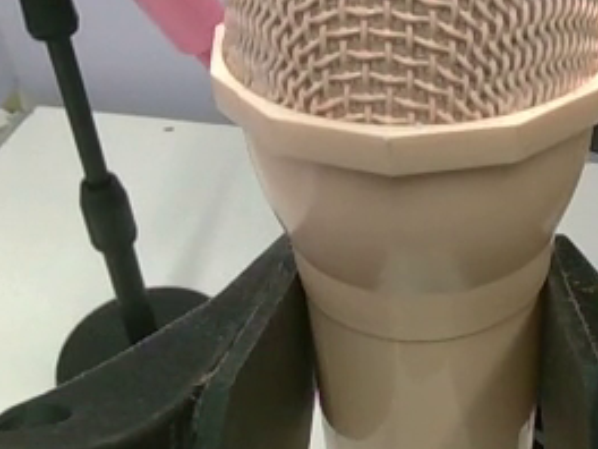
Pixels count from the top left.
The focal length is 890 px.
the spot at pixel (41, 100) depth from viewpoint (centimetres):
85
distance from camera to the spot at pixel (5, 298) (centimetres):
65
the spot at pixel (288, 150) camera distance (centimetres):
9
